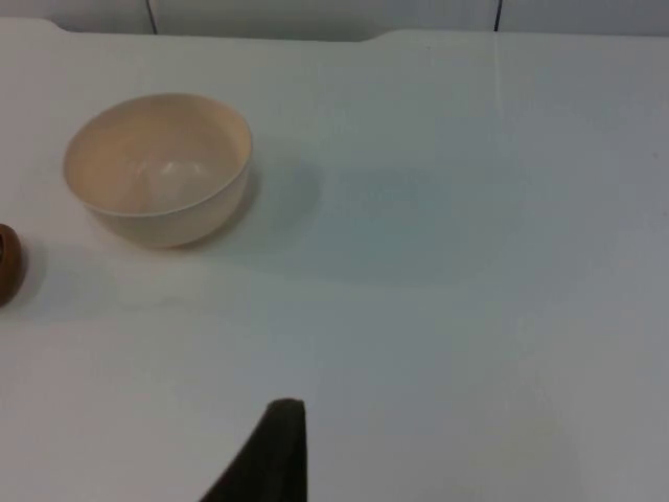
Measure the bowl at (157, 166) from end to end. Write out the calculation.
Actual span ≈ 13.9 cm
Endpoints: (64, 170), (248, 170)
Apparent span = 248 − 64 = 184 px
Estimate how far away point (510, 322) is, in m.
0.464
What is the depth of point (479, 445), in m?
0.405
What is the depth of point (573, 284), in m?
0.484
